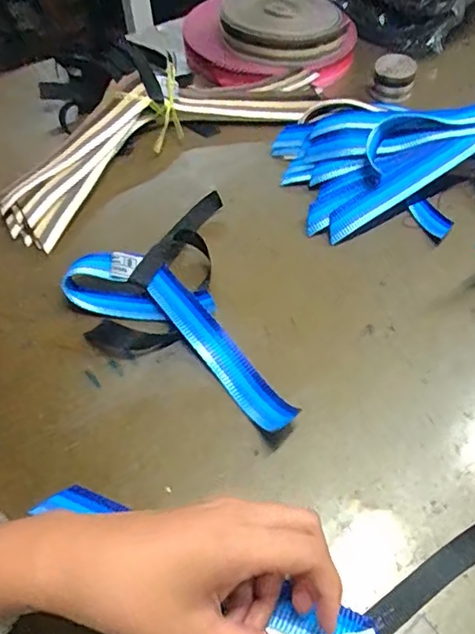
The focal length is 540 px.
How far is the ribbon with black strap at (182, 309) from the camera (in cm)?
39.3
